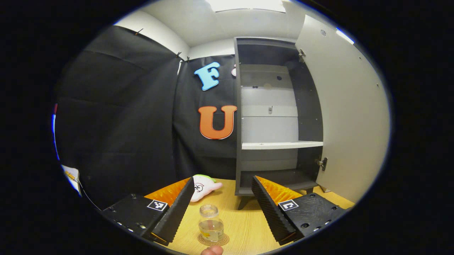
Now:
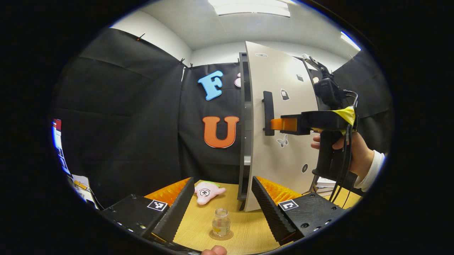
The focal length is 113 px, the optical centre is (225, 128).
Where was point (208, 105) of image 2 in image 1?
[204, 95]
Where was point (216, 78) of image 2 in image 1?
[213, 68]
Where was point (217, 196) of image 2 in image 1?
[212, 192]
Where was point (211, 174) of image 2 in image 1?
[206, 167]
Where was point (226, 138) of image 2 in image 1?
[223, 129]
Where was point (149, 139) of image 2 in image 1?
[142, 130]
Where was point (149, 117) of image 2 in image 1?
[143, 107]
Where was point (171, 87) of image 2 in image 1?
[166, 78]
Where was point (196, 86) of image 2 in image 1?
[192, 77]
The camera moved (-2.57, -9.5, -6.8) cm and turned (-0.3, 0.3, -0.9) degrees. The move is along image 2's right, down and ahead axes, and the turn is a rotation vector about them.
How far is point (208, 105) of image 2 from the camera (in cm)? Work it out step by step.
Match in image 1: (204, 95)
Lens distortion: too large to triangulate
Estimated depth ≈ 100.2 cm
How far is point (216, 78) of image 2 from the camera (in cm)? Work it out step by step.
Match in image 1: (213, 68)
Lens distortion: too large to triangulate
Estimated depth ≈ 102.7 cm
